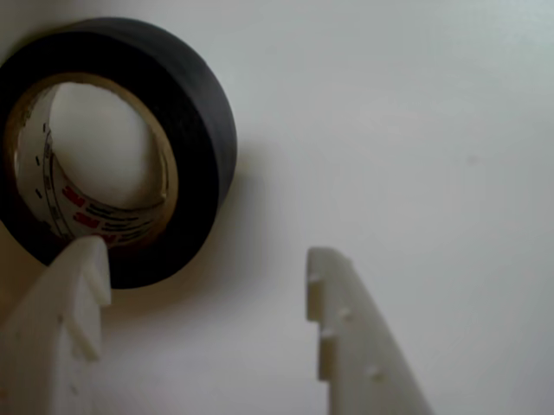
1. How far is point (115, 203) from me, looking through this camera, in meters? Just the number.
0.134
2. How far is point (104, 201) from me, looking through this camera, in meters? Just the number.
0.134
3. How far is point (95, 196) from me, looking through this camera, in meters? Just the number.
0.134
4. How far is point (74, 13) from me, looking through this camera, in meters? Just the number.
0.107
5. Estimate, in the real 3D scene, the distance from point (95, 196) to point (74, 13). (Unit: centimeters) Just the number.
9.9
